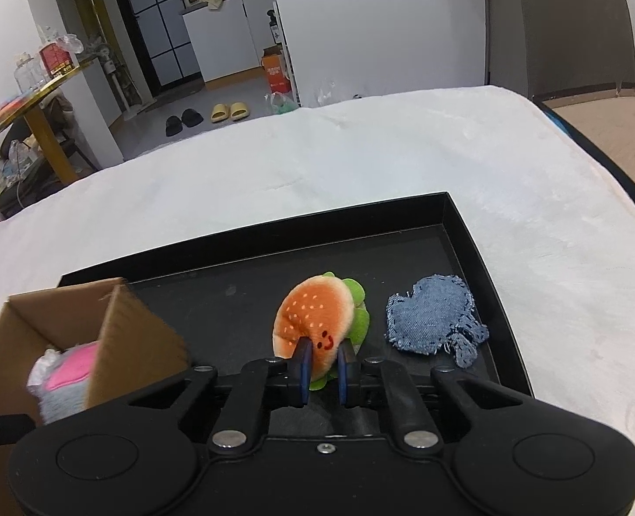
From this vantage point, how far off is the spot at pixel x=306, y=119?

498 millimeters

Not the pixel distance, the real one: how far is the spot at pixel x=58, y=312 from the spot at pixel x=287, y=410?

183 millimeters

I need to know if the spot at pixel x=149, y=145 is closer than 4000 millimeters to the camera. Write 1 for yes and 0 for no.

1

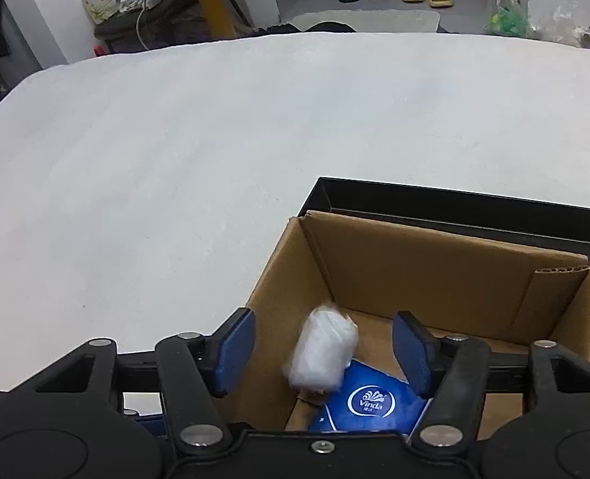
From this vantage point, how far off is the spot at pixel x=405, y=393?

207 millimeters

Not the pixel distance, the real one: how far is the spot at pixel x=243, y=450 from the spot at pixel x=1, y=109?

1322 millimeters

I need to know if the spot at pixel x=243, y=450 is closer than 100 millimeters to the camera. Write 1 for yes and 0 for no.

1

